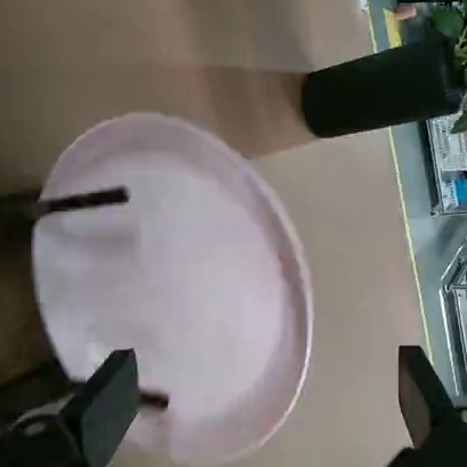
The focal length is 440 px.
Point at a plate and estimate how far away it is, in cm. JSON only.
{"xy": [187, 275], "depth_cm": 24.3}
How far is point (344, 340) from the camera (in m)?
0.621
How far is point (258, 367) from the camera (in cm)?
23.3
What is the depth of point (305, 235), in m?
0.564
